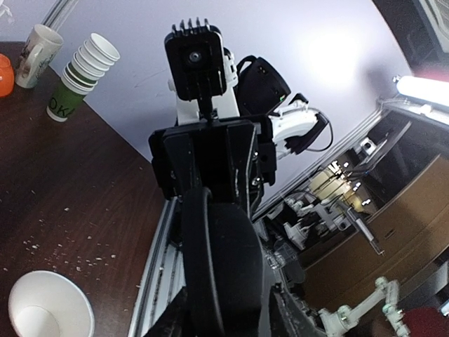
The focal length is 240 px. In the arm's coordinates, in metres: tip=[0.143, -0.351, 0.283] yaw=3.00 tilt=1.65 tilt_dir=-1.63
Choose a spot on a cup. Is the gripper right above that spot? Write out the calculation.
Cup: at (47, 307)
Where the gripper would land: below the image
Gap right in the image ~ -0.063 m
Gap up in the image ~ 0.060 m
Image right, in the arm's axes = (cos(yaw), sin(yaw)) = (cos(3.00), sin(3.00)) = (-0.990, 0.141)
Image up, in the arm's axes = (-sin(yaw), cos(yaw)) = (-0.141, -0.990)
Move = gap right * image right + gap up * image up = -0.063 * (-0.990, 0.141) + 0.060 * (-0.141, -0.990) = (0.054, -0.068) m
New position = tip + move = (0.143, -0.351) + (0.054, -0.068) = (0.197, -0.419) m
Distance to move = sqrt(0.054**2 + (-0.068)**2) = 0.087 m
Lined up (within 0.02 m)? 0.087 >= 0.02, so no
